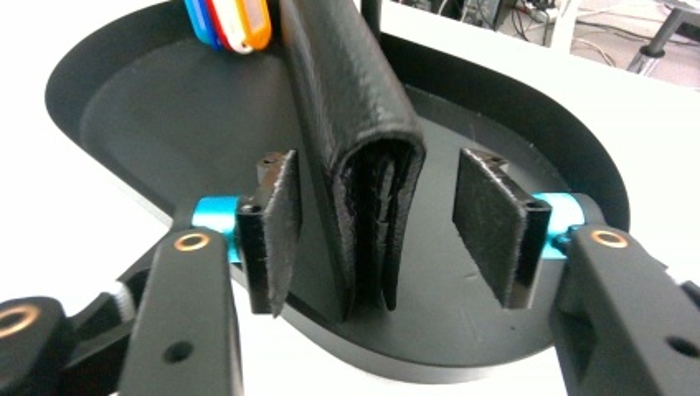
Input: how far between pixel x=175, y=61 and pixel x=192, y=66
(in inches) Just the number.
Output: 0.6
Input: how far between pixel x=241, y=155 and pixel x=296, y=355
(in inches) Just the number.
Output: 4.2
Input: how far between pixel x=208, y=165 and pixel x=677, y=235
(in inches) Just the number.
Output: 8.8
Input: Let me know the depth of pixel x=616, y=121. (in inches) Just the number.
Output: 8.1
